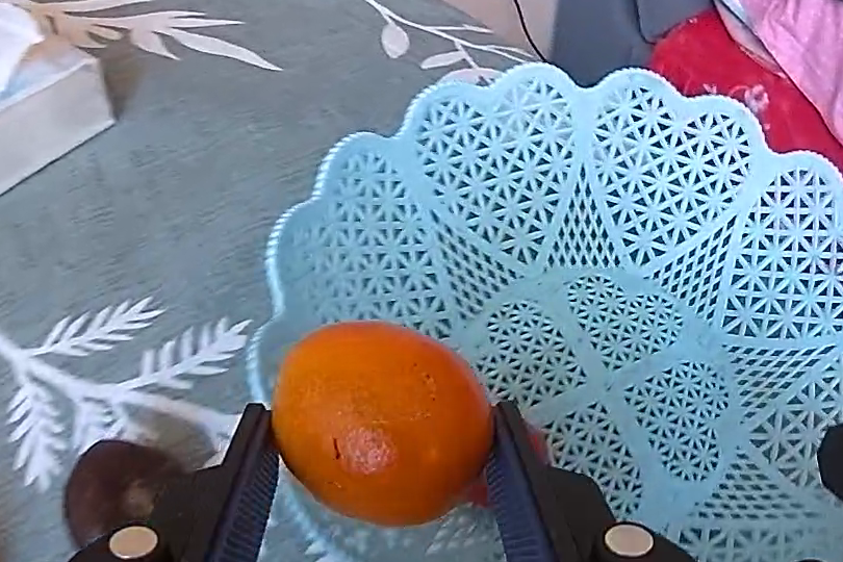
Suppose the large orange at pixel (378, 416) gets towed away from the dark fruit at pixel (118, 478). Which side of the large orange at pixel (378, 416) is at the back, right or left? Left
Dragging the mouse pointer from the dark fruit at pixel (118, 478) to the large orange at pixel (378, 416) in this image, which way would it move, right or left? Right
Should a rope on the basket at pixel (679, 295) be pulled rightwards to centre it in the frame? No
